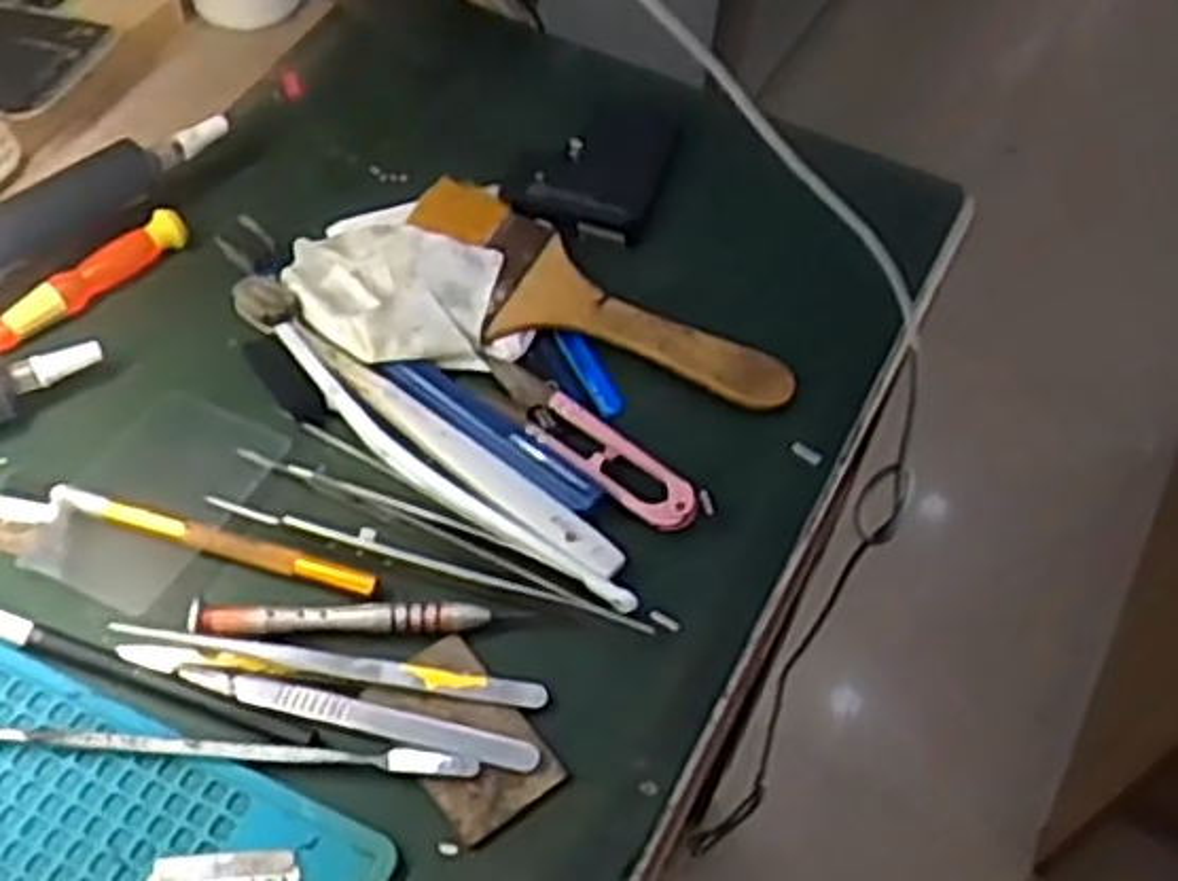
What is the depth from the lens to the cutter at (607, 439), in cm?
44.4
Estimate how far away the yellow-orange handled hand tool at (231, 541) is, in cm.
41.2
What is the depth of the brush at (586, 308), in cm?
47.7
